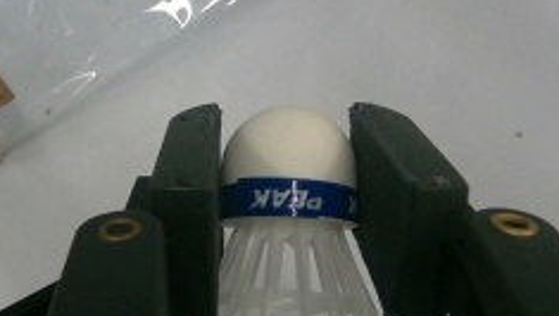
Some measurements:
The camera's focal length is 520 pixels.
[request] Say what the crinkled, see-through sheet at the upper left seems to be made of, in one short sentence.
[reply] It seems to be made of thin clear plastic.
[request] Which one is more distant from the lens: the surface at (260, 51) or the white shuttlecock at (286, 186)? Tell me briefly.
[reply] It's the surface at (260, 51).
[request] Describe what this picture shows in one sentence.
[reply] A dark two-fingered gripper holds a white shuttlecock with a blue band over a pale surface, with clear plastic wrapping at the upper left.
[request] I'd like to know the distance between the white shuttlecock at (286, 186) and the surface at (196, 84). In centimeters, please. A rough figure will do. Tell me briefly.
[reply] It comes to 12 cm.
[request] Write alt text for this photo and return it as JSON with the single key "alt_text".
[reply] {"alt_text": "A white shuttlecock with a blue band held between two dark gripper fingers above a pale surface"}
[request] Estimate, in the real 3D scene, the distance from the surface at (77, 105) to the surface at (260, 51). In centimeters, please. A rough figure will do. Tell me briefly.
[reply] ~8 cm
